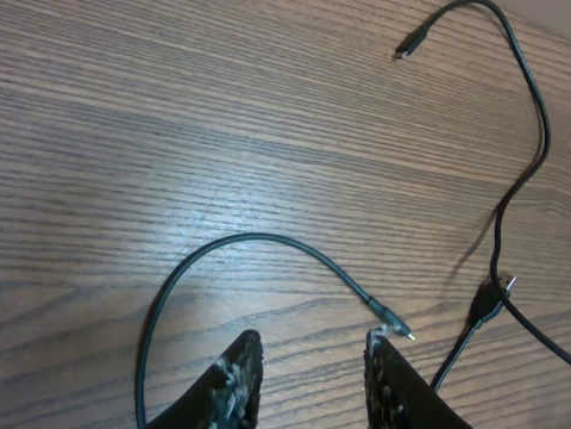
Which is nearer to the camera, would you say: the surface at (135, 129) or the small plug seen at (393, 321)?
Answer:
The surface at (135, 129).
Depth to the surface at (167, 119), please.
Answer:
21.5 cm.
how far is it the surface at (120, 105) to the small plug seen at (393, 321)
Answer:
20.4 cm.
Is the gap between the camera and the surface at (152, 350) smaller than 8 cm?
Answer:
No.
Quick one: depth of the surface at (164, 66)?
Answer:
21.7 cm.
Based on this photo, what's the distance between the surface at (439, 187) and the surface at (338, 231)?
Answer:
9.2 cm.
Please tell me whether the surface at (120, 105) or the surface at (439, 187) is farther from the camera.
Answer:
The surface at (439, 187).
